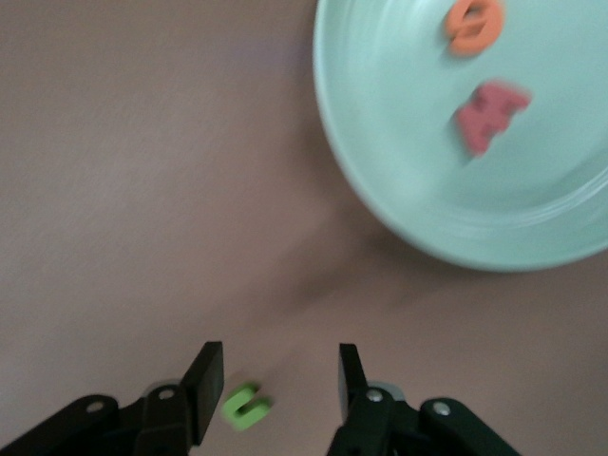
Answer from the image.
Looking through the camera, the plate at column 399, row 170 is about 18.6 cm away.
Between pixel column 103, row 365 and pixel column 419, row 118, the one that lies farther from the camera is pixel column 103, row 365.
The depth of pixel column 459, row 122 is 18.4 cm.
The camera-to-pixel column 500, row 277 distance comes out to 21.1 cm.
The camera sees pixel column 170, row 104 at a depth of 18.5 cm.
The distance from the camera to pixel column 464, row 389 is 22.9 cm.
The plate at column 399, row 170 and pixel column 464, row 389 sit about 14.7 cm from each other.
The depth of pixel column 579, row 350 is 22.2 cm.
